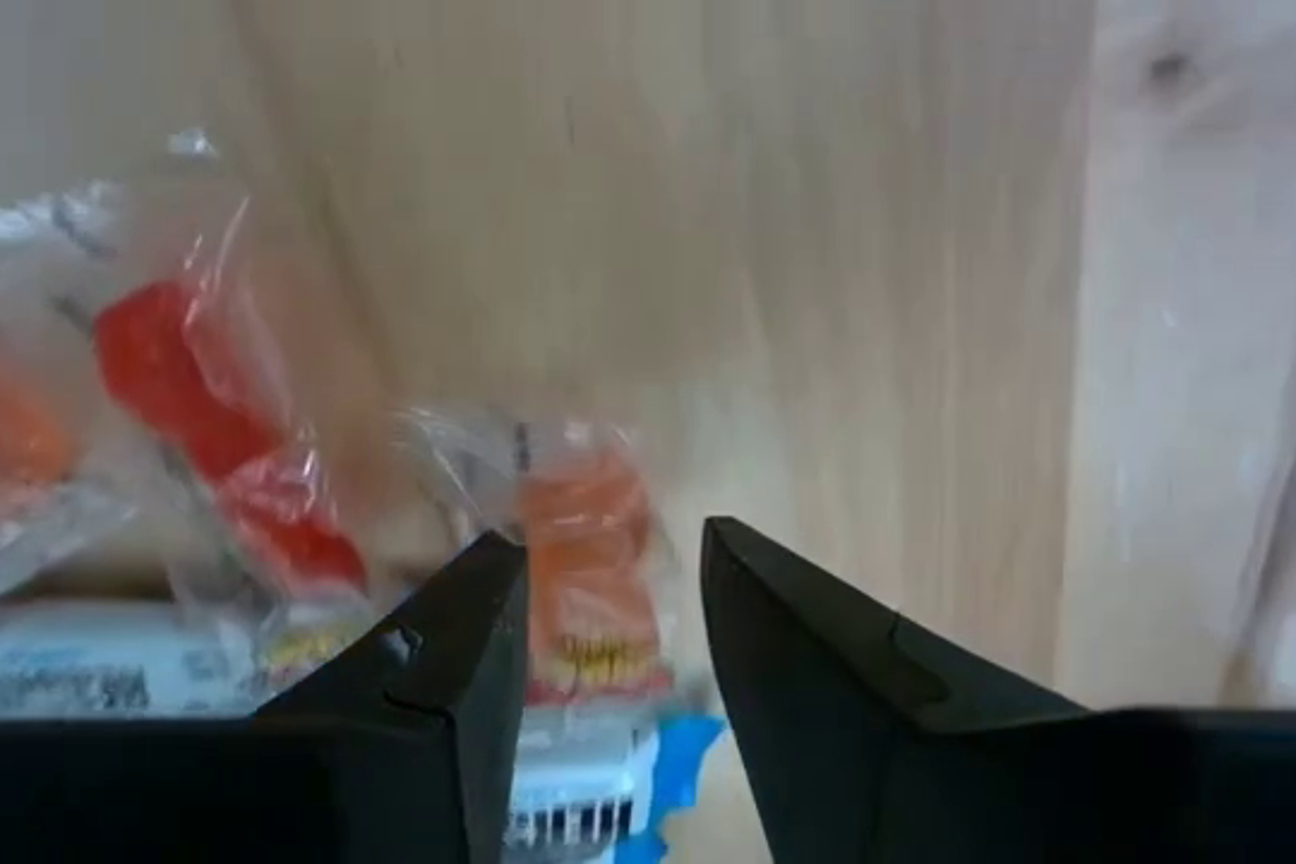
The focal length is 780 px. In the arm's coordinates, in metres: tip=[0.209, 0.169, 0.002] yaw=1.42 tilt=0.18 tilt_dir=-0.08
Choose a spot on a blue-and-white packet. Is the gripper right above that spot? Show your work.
Blue-and-white packet: at (37, 680)
Going straight down, the gripper lands at: (629, 516)
Error right in the image ≈ -0.085 m
Error up in the image ≈ -0.015 m
Image right, in the arm's axes = (cos(yaw), sin(yaw)) = (cos(1.42), sin(1.42)) = (0.150, 0.989)
Image up, in the arm's axes = (-sin(yaw), cos(yaw)) = (-0.989, 0.150)
Move = error right × image right + error up × image up = -0.085 × (0.150, 0.989) + (-0.015) × (-0.989, 0.150) = (0.002, -0.086) m
New position = tip + move = (0.209, 0.169) + (0.002, -0.086) = (0.211, 0.083) m
Length of the move = √(0.002² + (-0.086)²) = 0.086 m
Lined up (within 0.02 m)? 0.086 ≥ 0.02, so no
